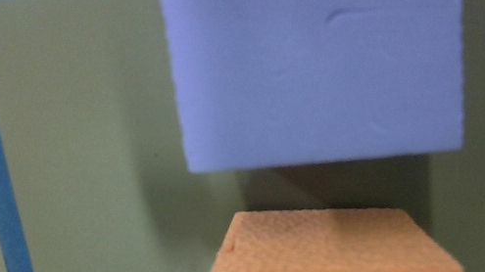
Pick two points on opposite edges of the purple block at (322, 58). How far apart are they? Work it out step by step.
Actual size ~ 5.9 cm
Opposite edges: (172, 61), (461, 57)
Size in pixels = sqrt((461 - 172)**2 + (61 - 57)**2) = 289 px
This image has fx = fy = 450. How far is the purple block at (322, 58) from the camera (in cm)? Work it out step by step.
Distance from the camera = focal length * actual size / size in pixels = 450 * 5.9 / 289 = 9.2 cm
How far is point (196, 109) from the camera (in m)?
0.093
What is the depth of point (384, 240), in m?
0.126
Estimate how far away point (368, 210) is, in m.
0.155
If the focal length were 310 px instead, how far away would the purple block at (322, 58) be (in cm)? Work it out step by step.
Distance from the camera = focal length * actual size / size in pixels = 310 * 5.9 / 289 = 6.3 cm
